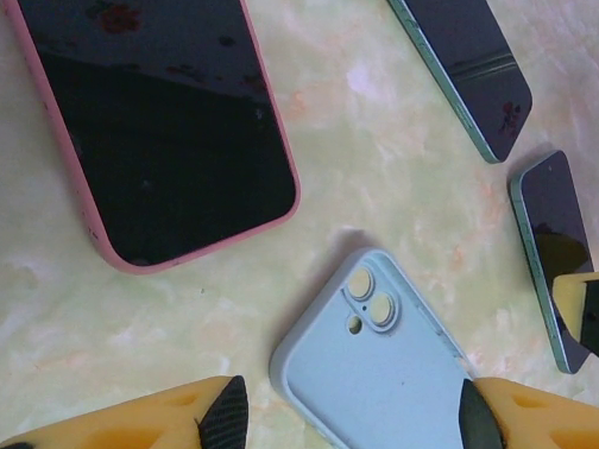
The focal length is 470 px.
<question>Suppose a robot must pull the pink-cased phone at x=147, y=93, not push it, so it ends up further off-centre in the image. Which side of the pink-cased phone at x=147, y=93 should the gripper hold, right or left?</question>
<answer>left</answer>
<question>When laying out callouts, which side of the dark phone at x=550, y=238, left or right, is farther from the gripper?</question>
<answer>right</answer>
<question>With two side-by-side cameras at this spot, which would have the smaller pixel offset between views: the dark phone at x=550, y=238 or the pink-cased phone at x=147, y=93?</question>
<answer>the dark phone</answer>
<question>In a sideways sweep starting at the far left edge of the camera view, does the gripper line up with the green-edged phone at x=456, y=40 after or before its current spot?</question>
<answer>after</answer>
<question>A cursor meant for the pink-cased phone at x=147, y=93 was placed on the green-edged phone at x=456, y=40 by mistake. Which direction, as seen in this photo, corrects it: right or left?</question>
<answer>left</answer>
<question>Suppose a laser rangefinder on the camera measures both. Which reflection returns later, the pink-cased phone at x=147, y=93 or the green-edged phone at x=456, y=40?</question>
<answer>the green-edged phone</answer>
